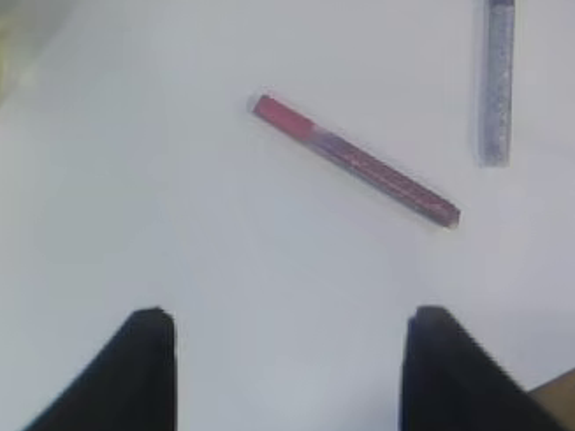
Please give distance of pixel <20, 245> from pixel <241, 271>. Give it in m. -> 0.115 metres
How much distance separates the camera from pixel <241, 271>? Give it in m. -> 0.466 metres
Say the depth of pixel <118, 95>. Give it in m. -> 0.465 metres
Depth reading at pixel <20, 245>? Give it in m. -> 0.445 metres
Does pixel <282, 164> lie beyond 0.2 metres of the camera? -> yes
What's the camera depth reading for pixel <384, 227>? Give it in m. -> 0.486 metres
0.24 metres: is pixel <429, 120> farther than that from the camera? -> yes
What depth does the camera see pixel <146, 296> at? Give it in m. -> 0.455 metres
